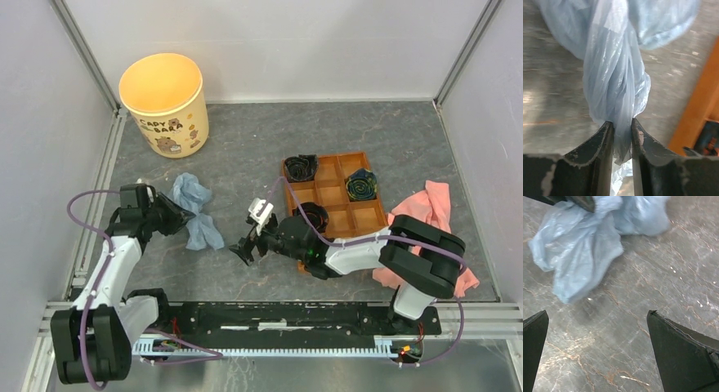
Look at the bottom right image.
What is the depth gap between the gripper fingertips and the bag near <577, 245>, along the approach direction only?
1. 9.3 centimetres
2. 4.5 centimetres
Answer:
1
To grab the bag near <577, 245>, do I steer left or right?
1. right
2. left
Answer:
2
